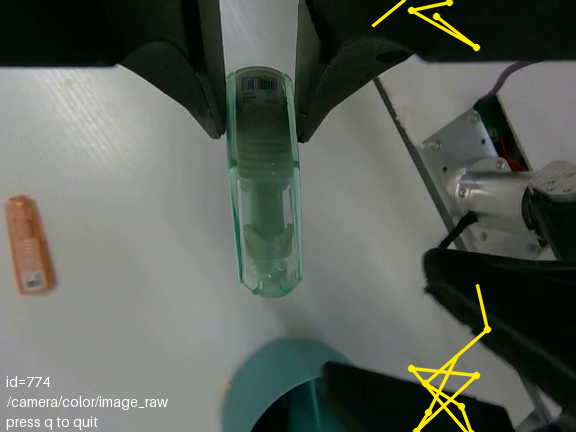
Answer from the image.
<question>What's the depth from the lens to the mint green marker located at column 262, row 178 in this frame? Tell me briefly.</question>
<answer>Around 13.1 cm.</answer>
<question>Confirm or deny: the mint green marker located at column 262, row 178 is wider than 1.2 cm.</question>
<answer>yes</answer>
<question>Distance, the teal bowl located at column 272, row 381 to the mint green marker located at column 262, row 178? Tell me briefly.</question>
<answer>I'd say 24.9 cm.</answer>
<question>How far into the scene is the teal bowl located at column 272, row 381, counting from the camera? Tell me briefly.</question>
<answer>31.9 cm, roughly.</answer>
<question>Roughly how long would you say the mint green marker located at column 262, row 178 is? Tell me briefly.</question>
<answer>Somewhere around 8.0 cm.</answer>
